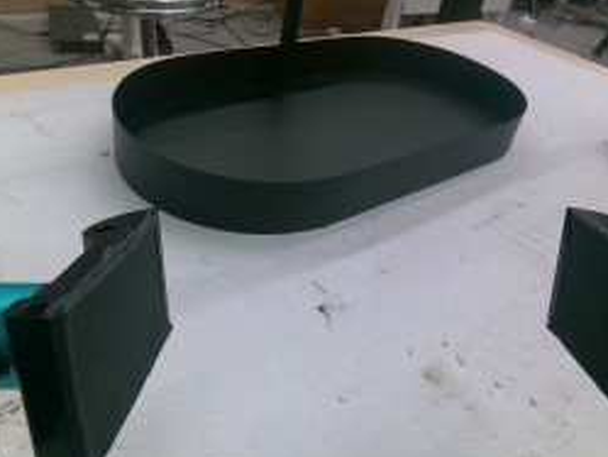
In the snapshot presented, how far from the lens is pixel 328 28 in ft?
8.390

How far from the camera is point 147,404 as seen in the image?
172 millimetres

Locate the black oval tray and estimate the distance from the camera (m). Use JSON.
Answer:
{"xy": [321, 186], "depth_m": 0.249}

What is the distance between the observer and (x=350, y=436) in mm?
174

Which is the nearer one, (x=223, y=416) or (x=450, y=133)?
(x=223, y=416)

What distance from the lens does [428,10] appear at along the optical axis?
218.8 cm

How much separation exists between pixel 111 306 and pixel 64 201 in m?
0.190

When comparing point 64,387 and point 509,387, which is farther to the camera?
point 509,387

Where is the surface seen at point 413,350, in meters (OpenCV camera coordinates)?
(0.043, 0.048, 0.208)

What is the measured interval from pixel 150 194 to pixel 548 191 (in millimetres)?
247

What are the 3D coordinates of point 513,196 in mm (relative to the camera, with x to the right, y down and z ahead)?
(131, -20, 327)

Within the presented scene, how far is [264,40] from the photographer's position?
2.406 metres

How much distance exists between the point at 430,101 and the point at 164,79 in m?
0.212

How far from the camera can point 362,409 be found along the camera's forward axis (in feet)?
0.601

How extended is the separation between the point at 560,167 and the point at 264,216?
0.241m

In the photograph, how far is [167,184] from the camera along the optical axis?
24.5cm

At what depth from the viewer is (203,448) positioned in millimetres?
163

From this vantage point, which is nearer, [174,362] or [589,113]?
[174,362]
